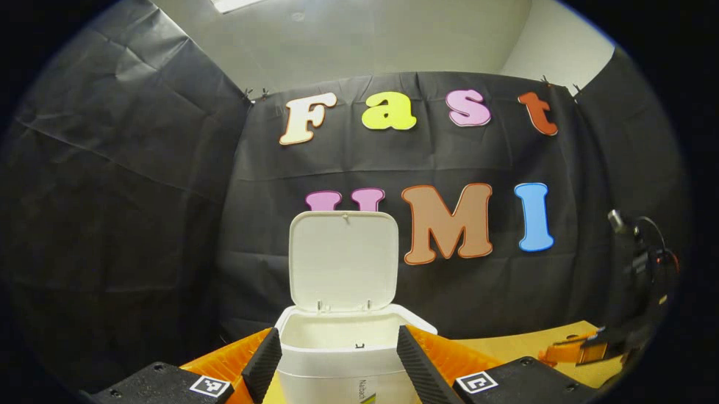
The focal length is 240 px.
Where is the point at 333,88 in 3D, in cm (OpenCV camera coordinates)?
(-11.6, -64.9, 103.4)

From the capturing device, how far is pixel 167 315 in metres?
0.468

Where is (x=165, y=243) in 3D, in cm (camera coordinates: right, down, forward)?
(-60.3, 13.6, 53.0)

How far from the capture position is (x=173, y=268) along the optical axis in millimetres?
549

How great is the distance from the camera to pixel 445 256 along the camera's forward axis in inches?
29.42

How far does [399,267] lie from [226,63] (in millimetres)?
2715

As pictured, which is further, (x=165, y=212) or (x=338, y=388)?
(x=165, y=212)

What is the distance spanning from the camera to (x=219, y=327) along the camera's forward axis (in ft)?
2.438

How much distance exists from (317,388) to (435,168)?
79.6 cm

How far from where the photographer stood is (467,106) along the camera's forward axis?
0.837 m

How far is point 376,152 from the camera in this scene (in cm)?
86.7

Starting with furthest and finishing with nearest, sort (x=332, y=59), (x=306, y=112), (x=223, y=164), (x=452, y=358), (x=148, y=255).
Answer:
(x=332, y=59), (x=306, y=112), (x=223, y=164), (x=148, y=255), (x=452, y=358)

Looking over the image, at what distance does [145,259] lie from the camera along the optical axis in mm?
432

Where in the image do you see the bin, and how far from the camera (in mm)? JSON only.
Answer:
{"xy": [346, 385], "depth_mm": 186}

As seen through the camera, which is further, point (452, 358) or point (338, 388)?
point (338, 388)

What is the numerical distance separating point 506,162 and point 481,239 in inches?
13.44

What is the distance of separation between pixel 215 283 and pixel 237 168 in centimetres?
60.8

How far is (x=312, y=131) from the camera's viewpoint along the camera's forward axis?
0.964m
